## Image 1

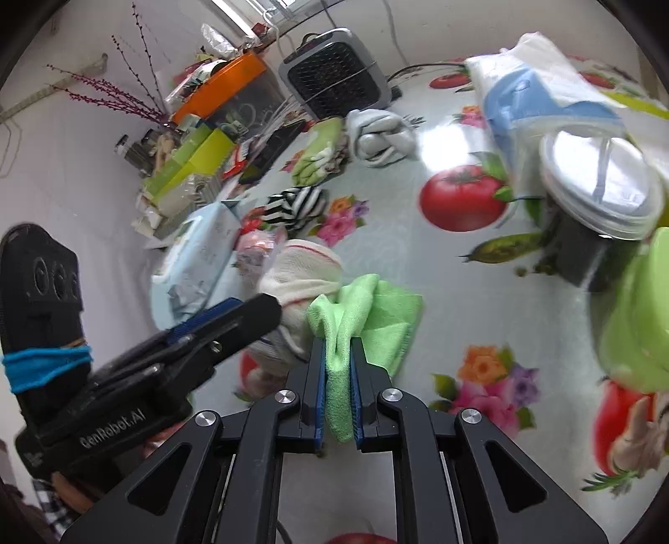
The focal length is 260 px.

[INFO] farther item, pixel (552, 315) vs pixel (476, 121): Pixel (476, 121).
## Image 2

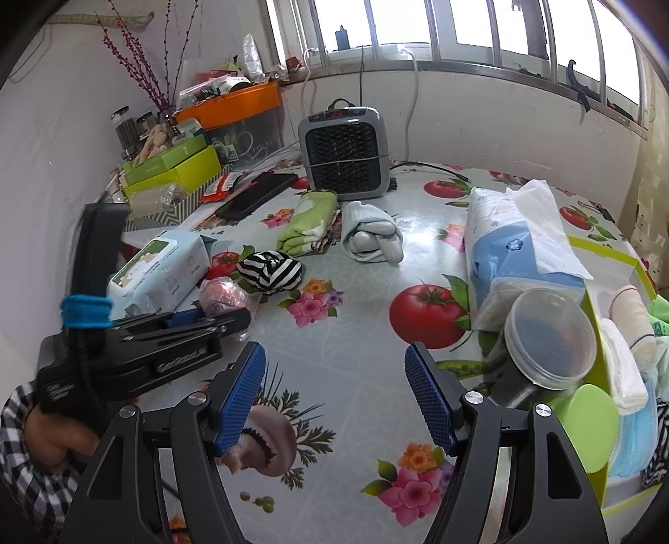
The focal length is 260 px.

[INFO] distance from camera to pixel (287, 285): 9 in.
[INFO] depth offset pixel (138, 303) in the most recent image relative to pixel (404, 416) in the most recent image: 2 in.
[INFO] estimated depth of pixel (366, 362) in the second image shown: 7 in.
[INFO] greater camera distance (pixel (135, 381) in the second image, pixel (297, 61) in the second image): Pixel (297, 61) in the second image.
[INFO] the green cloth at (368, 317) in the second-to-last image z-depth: 6 in.
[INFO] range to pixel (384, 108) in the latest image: 20 in.
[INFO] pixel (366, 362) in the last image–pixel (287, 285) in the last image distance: 4 in.
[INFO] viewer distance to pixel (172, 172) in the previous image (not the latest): 19 in.
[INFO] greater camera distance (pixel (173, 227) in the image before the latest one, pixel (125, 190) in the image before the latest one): Pixel (125, 190) in the image before the latest one.
